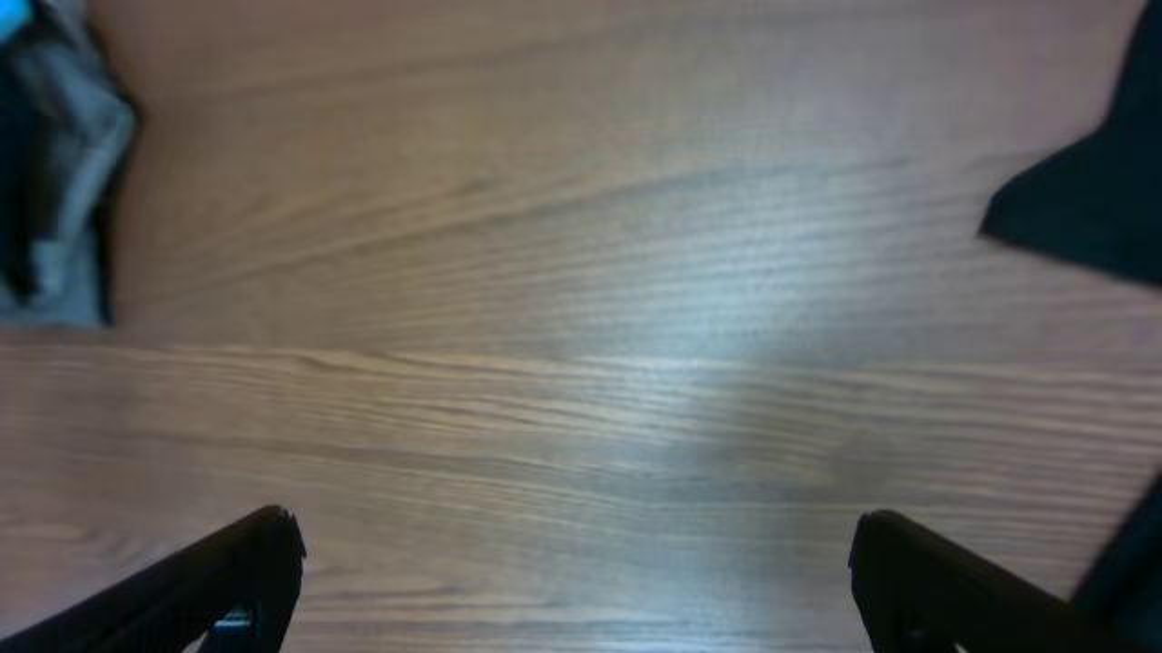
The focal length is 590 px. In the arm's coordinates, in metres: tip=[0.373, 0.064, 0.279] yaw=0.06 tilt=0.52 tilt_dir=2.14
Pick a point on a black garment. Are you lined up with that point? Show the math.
Black garment: pixel (1075, 211)
Where the gripper would land: (699, 388)
Offset right in the image ≈ 0.192 m
Offset up in the image ≈ 0.099 m
Image right, in the arm's axes = (cos(yaw), sin(yaw)) = (cos(0.06), sin(0.06)) = (0.998, 0.060)
Image up, in the arm's axes = (-sin(yaw), cos(yaw)) = (-0.060, 0.998)
Move = offset right × image right + offset up × image up = 0.192 × (0.998, 0.060) + 0.099 × (-0.060, 0.998) = (0.186, 0.110) m
Goal = tip + move = (0.373, 0.064) + (0.186, 0.110) = (0.559, 0.174) m
Distance to move = √(0.186² + 0.110²) = 0.216 m
Lined up (within 0.02 m)? 0.216 ≥ 0.02, so no
